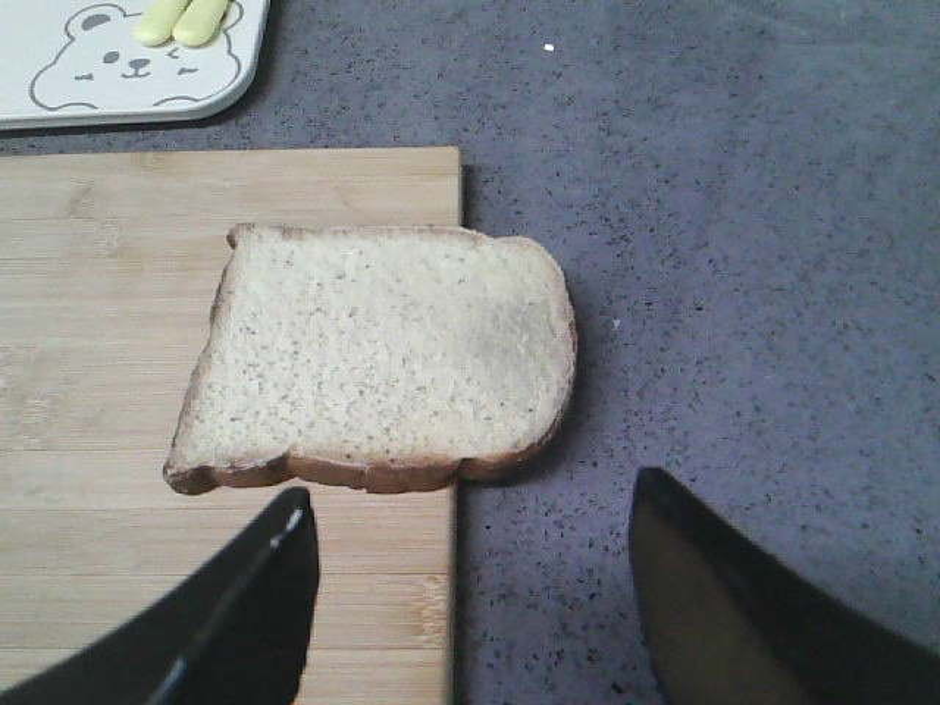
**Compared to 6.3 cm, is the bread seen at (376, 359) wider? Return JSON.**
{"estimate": true}

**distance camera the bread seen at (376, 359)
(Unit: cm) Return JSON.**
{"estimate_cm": 26.4}

